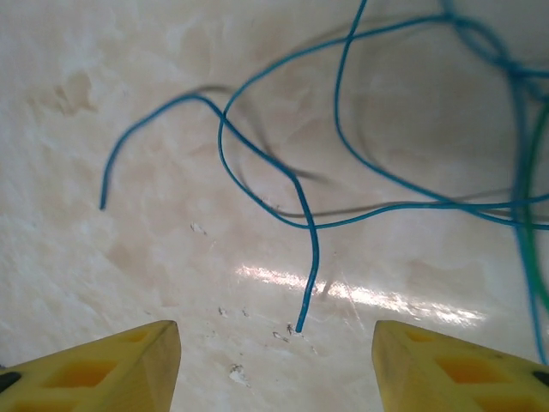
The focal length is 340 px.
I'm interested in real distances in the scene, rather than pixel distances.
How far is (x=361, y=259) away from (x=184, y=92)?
13.0cm

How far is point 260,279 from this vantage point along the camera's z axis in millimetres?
188

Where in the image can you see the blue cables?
(316,249)

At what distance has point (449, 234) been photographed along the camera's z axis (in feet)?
0.460

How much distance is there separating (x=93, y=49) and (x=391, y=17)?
0.591 feet

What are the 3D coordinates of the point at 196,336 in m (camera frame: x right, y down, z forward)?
(-0.052, 0.084, 0.221)

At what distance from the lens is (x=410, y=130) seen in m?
0.139

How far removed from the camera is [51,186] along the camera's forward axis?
0.858 ft

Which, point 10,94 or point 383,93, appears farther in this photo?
point 10,94

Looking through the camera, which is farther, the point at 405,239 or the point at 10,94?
the point at 10,94

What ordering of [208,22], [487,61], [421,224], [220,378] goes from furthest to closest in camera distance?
[220,378], [208,22], [421,224], [487,61]

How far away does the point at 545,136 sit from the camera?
119 mm

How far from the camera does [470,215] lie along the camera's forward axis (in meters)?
0.135

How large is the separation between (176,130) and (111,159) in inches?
2.42

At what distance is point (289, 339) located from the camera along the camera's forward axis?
0.188 metres

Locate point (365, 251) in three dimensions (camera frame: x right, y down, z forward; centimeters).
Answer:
(4.3, 1.9, 15.8)

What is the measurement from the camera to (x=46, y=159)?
0.256 meters

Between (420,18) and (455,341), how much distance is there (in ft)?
0.386
